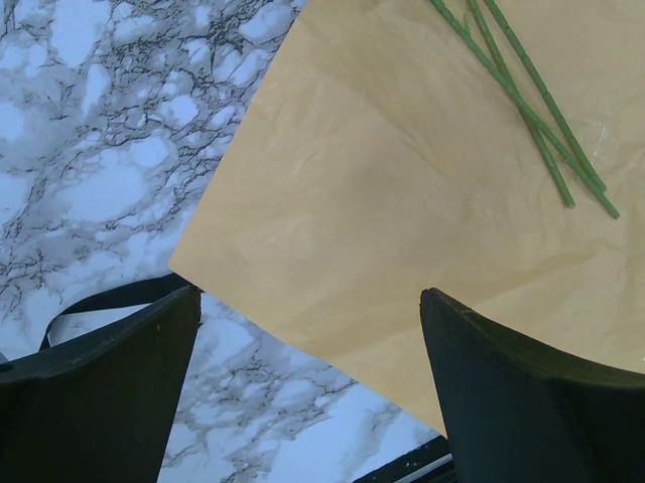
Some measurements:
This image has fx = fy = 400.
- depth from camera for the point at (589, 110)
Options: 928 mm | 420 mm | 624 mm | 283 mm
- 283 mm
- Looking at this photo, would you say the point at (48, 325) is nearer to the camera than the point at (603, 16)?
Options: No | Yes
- No
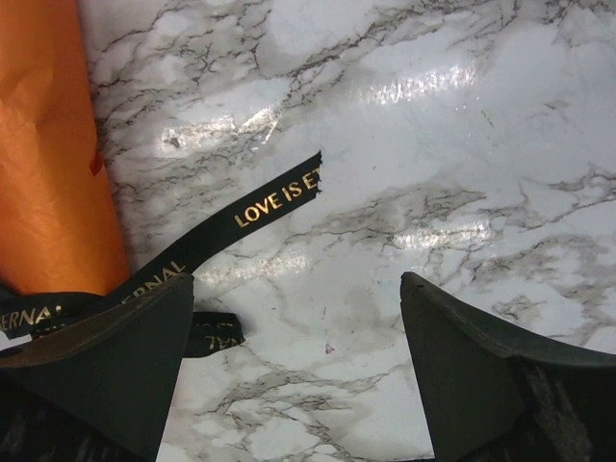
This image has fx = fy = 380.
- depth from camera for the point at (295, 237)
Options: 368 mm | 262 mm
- 262 mm
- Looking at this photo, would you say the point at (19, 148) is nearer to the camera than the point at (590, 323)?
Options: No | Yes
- Yes
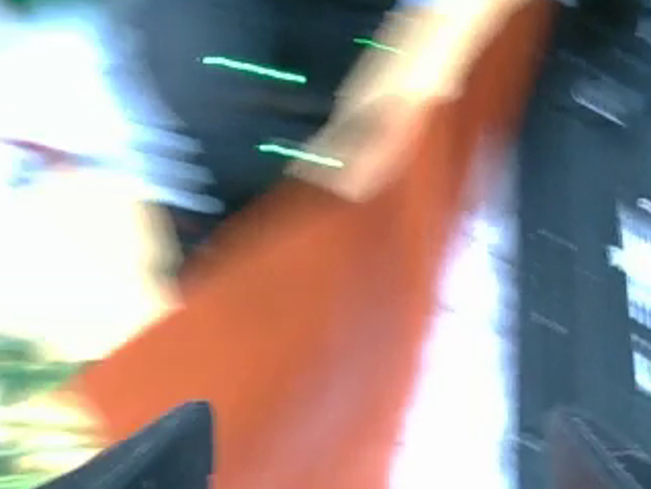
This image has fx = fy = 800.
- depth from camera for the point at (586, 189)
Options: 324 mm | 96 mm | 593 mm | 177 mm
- 593 mm
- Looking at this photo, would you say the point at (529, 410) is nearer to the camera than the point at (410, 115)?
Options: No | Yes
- No
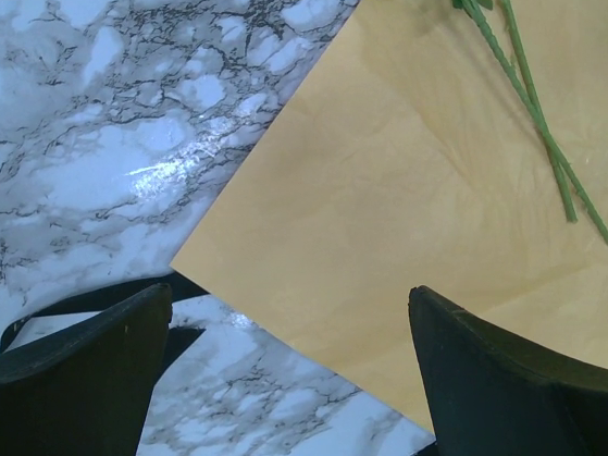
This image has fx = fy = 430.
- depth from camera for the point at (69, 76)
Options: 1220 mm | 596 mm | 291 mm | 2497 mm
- 291 mm
